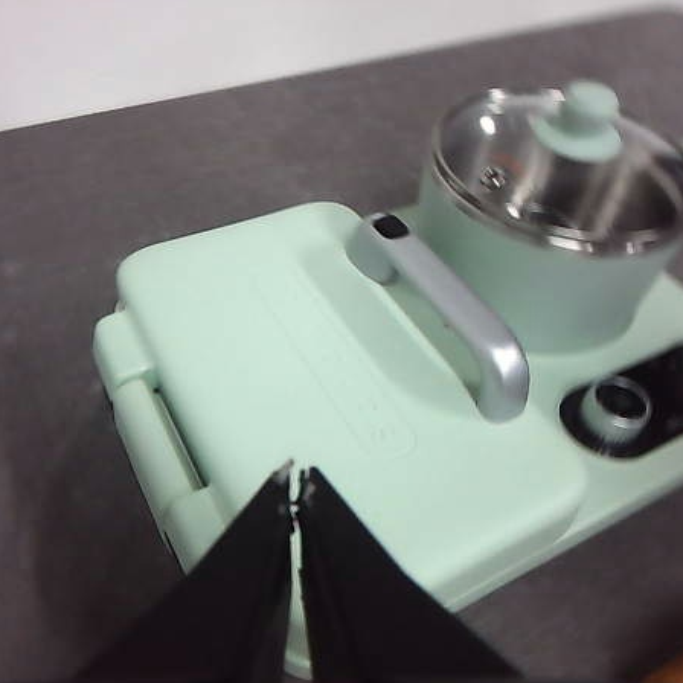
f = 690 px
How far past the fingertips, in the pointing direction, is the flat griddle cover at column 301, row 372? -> 8.9 in
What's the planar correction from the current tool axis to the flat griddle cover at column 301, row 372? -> 0.1 in right; 3.1 in down
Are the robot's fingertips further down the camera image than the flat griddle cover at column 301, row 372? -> yes
